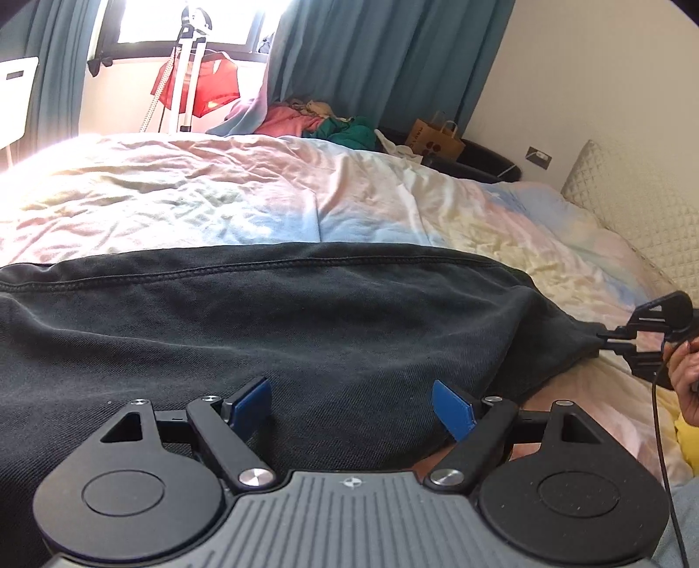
the dark grey garment located at column 306, row 332 range from camera	25.8 cm.
pixel of the pastel duvet	column 218, row 196
depth to pixel column 318, row 32	121.7 cm.
pixel column 261, row 75 depth	133.7 cm.
brown paper bag visible	Y.
